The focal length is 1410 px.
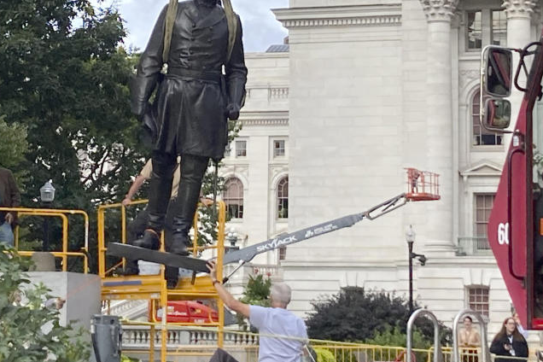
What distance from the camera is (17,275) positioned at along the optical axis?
10.6 meters

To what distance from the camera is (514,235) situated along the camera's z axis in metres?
9.48

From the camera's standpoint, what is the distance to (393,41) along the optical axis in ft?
238

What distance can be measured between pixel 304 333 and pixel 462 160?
60.4m

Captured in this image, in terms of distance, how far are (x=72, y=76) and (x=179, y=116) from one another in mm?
31793

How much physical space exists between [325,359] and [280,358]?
1207 cm

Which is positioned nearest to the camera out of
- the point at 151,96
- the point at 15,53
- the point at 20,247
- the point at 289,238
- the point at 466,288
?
the point at 151,96

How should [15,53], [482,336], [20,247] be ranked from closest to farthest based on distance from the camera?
[482,336] < [20,247] < [15,53]

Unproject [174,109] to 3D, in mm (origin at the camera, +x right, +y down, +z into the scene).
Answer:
(-944, -695, 13812)

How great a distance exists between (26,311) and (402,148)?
6181 centimetres

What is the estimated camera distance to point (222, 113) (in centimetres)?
1395

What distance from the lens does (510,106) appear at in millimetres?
9610

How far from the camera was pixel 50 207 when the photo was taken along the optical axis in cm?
3729

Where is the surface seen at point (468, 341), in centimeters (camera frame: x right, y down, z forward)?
(232, 188, 1658)

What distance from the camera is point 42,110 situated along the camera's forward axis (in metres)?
44.9

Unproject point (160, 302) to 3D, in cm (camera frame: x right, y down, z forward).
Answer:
(-112, 122, 1424)

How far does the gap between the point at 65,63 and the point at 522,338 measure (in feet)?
103

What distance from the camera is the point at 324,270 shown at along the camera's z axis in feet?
236

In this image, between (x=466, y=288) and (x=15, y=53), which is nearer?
(x=15, y=53)

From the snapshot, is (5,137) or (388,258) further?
(388,258)

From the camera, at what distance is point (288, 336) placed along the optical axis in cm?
1019

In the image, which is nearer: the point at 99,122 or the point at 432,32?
the point at 99,122

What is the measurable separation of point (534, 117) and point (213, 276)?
142 inches
